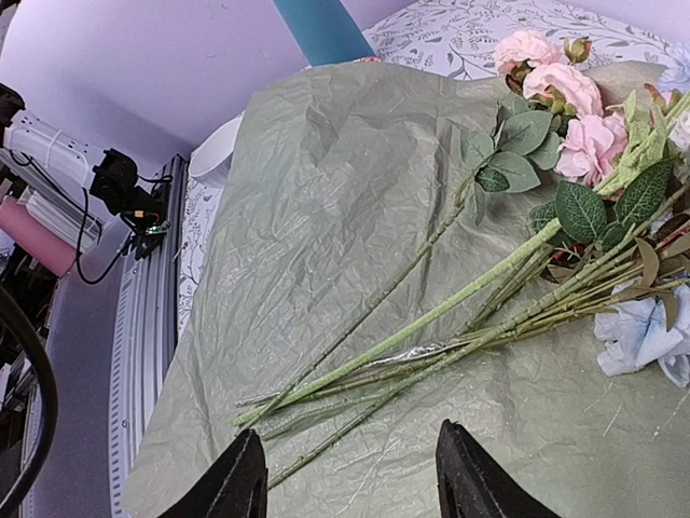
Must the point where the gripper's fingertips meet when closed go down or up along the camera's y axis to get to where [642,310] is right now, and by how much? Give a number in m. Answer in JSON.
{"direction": "up", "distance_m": 0.023}

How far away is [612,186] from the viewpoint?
0.183 metres

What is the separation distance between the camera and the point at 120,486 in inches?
12.41

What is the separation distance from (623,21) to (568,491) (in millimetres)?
549

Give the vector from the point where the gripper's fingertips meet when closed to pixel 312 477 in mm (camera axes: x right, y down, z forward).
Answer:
(-27, 108, 142)

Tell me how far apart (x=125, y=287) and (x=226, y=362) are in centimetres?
34.1

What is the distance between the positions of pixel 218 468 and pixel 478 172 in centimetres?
26.3

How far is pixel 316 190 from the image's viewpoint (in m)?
0.348

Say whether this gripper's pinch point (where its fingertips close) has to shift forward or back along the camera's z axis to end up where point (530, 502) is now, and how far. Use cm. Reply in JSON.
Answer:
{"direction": "back", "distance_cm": 4.0}

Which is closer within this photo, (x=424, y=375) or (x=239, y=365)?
(x=424, y=375)

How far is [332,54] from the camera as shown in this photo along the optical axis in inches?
19.03

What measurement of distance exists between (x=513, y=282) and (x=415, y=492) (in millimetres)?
151

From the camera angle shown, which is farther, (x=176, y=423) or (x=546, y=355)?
(x=176, y=423)

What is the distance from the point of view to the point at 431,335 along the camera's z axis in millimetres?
255

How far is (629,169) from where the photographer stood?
173mm

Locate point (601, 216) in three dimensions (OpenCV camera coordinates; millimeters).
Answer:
(152, -25, 184)

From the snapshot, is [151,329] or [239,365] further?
[151,329]

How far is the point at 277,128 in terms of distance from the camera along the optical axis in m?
0.399

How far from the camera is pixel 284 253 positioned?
0.348 meters

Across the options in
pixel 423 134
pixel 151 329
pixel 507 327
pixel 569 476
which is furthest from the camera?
pixel 151 329

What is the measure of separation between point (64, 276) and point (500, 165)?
108.9 cm

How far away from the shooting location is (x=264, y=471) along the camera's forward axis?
9.5cm

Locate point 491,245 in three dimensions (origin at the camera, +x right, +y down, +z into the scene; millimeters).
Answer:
(111, -9, 268)

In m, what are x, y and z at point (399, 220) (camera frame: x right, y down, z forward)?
(0.045, -0.032, 0.315)

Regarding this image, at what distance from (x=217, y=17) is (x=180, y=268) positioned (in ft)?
1.682

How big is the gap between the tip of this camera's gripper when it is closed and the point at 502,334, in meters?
0.147

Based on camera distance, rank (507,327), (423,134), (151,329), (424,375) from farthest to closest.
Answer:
(151,329)
(423,134)
(424,375)
(507,327)
